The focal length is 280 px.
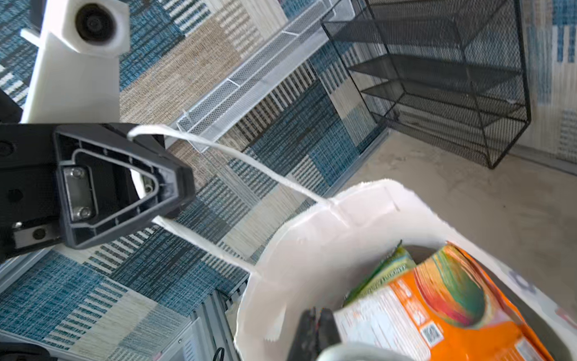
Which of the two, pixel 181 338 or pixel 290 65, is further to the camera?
pixel 181 338

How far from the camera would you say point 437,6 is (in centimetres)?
45.2

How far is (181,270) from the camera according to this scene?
0.775 metres

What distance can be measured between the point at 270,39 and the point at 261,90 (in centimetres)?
13.4

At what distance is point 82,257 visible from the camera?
0.660 meters

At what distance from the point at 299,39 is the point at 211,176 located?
0.365 meters

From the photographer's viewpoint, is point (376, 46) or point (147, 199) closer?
point (147, 199)

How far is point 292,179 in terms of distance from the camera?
0.821m

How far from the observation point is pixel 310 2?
25.63 inches

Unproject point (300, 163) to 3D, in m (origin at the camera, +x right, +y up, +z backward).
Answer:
(0.037, 0.047, -0.814)

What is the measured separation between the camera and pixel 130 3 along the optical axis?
0.528 meters

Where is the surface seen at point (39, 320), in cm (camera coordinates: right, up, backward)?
(-52.3, -27.6, -66.9)

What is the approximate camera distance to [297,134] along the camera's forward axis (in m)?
0.777

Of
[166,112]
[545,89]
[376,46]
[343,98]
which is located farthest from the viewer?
[343,98]

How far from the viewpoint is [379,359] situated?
7.9cm

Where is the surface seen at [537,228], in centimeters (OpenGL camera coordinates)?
(43.2, -7.8, -45.5)

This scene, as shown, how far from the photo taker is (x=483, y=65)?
1.577ft

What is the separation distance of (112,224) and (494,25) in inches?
23.96

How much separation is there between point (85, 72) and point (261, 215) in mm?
657

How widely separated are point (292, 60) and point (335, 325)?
0.589 m

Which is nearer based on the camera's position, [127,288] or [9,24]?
[9,24]

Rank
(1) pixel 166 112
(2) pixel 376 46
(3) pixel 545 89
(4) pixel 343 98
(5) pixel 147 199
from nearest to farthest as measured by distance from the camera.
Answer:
(5) pixel 147 199
(3) pixel 545 89
(1) pixel 166 112
(2) pixel 376 46
(4) pixel 343 98

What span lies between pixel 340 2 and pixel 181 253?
67.7 centimetres
